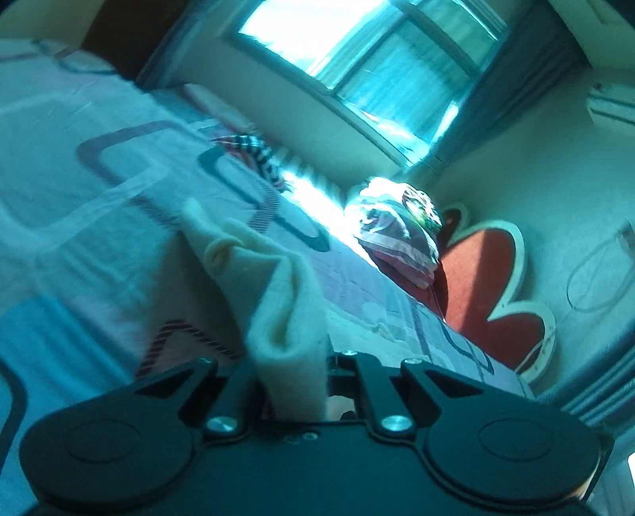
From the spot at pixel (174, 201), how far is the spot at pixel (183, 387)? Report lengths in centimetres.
roughly 28.1 centimetres
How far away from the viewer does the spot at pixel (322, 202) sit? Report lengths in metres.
1.497 metres.
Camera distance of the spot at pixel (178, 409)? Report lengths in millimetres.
About 62 millimetres from the camera.
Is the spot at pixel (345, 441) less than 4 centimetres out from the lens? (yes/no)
No.
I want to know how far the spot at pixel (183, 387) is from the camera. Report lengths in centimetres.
It's about 7.3 centimetres away.
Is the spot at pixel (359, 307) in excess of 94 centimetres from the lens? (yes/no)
No.
